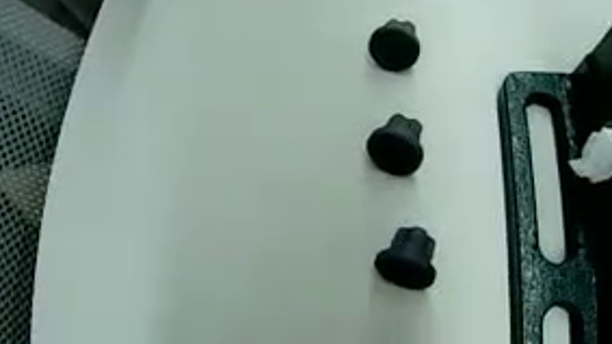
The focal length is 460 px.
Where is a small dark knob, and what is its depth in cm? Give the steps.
Pixel: (405, 262)
Opposite edges: (405, 228), (405, 286)
Apparent span = 286 - 228 = 58 px
Real span ≈ 1.8 cm
Depth = focal length × real span / apparent span = 460 × 1.8 / 58 = 14.3 cm
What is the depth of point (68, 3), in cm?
26.0
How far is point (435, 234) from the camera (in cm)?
14.8
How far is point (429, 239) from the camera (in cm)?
14.1
